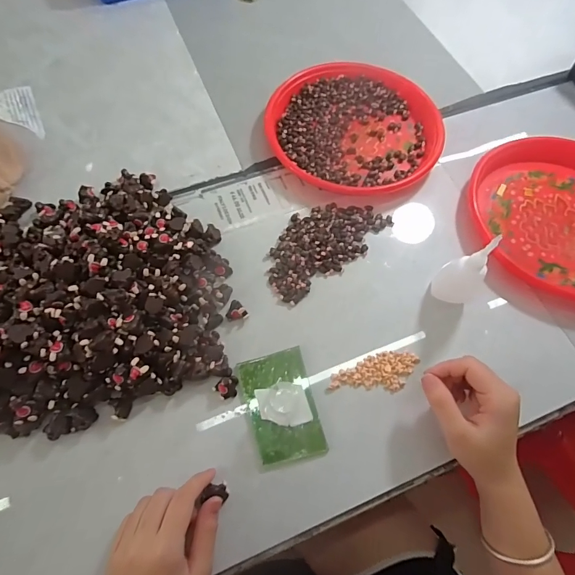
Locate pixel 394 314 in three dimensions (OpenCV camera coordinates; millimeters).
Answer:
(122, 31, 424)

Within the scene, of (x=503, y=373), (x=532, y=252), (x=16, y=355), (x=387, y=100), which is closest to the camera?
(x=16, y=355)

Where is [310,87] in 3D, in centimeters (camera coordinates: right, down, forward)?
(3.3, -29.6, 54.8)

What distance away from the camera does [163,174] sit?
0.491 metres

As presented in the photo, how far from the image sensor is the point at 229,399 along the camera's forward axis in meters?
0.372

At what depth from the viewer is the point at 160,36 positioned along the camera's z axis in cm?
59.2

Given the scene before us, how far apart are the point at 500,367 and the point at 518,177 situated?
268 millimetres

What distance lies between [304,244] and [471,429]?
0.835 feet

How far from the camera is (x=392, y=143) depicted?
515 mm

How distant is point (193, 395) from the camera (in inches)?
14.69

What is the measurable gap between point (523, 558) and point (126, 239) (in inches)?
18.81

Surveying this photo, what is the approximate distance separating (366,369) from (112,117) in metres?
0.479

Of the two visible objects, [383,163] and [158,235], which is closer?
[158,235]

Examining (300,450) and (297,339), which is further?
(297,339)

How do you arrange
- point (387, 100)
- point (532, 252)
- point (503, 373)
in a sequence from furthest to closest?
point (387, 100) → point (532, 252) → point (503, 373)

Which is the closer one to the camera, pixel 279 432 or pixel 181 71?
pixel 279 432

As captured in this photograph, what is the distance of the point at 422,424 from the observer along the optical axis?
36.8 cm

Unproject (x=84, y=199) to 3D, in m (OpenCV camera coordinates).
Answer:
(-0.249, -0.108, 0.454)

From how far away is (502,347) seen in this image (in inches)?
16.16

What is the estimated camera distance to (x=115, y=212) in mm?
444

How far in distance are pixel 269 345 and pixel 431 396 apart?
0.547 ft

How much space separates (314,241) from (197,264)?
140 mm

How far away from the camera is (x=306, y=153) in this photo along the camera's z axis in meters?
0.503
